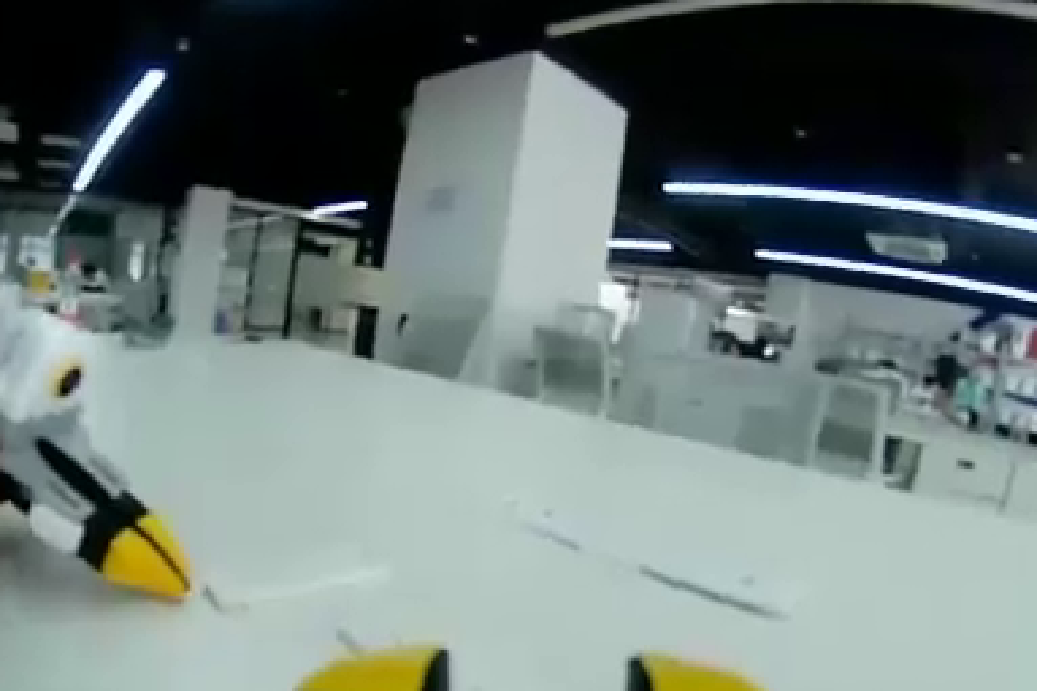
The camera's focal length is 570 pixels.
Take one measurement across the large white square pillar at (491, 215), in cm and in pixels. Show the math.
Physical size ≈ 127.3 cm
Edges: (397, 201), (611, 234)
Size in pixels = √((611 - 397)² + (234 - 201)²) = 217 px
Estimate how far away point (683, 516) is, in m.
0.54
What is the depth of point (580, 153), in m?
3.06
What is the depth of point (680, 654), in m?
0.29
